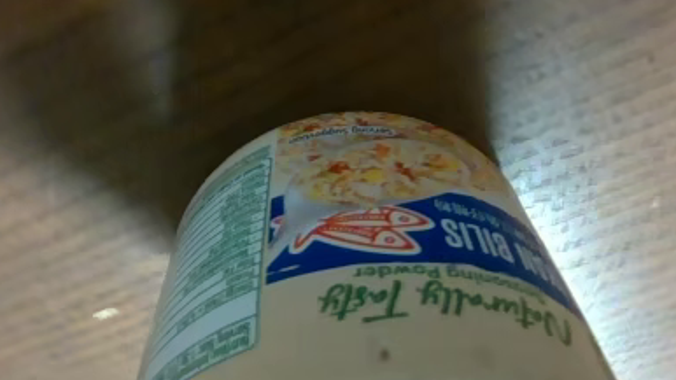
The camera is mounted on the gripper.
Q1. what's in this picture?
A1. An upside-down view of a pale container of Naturally Tasty seasoning powder, with red fish on a blue band and a food photo on its label, against a blurry brown and light grey surface.

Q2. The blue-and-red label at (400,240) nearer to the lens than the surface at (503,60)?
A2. yep

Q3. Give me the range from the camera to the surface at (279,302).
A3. 2.6 inches

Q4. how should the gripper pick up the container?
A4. Grip it gently around its curved sides, with just enough force to stop it slipping.

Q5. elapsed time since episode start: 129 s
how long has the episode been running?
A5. It's been running for 129 s.

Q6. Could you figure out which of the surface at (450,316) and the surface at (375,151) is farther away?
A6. the surface at (375,151)

